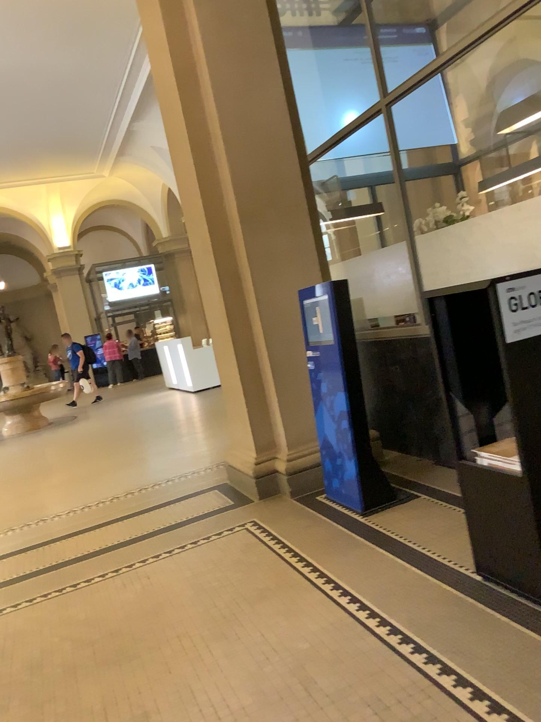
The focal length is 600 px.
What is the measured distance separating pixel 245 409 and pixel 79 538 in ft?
4.89

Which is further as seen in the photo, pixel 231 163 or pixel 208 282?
pixel 208 282

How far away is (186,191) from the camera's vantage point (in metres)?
4.38

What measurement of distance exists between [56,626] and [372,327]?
300cm

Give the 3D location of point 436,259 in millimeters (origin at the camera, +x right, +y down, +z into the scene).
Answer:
(1075, -647, 3885)

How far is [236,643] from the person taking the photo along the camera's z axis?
2.43 metres

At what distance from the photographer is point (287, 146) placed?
4309 mm

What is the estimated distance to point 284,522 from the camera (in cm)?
369

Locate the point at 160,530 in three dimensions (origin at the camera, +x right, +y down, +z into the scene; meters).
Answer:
(-0.75, 1.16, 4.03)

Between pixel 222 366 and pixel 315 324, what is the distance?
110 centimetres

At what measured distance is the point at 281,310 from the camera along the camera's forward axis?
430 centimetres

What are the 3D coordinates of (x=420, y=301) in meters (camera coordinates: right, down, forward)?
(1.01, -0.39, 4.07)

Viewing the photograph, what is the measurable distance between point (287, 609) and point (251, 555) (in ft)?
2.27

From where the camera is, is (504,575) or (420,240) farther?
(420,240)

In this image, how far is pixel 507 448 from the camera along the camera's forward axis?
7.54ft

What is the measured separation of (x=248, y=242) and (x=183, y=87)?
122cm

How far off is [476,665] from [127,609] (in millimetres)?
1708

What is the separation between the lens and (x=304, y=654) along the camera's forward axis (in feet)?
7.41

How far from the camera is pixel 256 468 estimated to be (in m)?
4.41

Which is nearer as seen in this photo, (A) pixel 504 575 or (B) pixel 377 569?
(A) pixel 504 575

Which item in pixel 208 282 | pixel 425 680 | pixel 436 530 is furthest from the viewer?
pixel 208 282

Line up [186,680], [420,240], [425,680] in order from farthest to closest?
[420,240] → [186,680] → [425,680]

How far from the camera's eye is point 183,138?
4.38m
